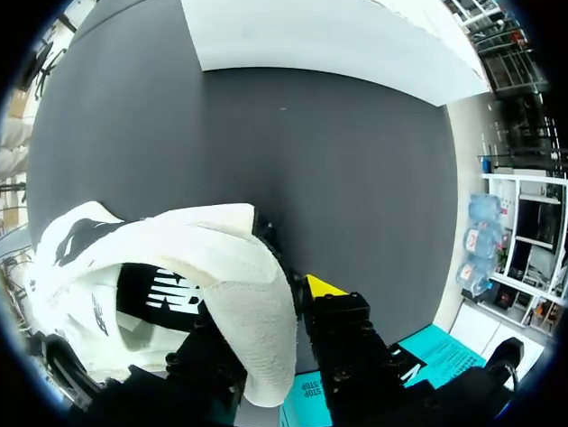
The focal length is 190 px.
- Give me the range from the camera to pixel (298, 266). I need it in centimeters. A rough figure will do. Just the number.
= 16
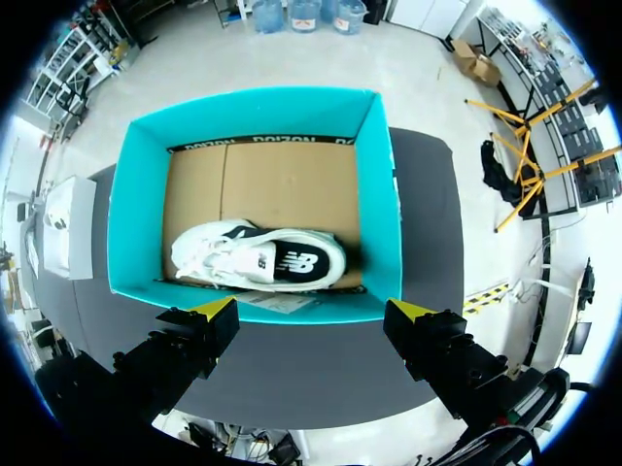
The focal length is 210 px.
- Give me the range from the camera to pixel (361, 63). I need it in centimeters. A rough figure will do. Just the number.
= 127
